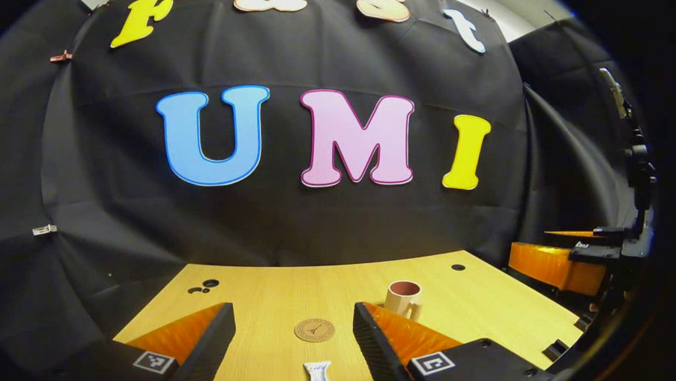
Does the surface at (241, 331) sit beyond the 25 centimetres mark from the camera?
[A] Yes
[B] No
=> [A]
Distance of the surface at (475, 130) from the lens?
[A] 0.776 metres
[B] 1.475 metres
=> [A]
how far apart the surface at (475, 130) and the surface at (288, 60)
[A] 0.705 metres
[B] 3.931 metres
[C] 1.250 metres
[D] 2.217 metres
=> [A]
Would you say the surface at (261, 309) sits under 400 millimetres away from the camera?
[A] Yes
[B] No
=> [B]
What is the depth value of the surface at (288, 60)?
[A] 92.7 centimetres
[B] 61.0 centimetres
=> [B]
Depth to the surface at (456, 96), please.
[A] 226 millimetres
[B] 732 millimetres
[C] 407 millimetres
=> [B]
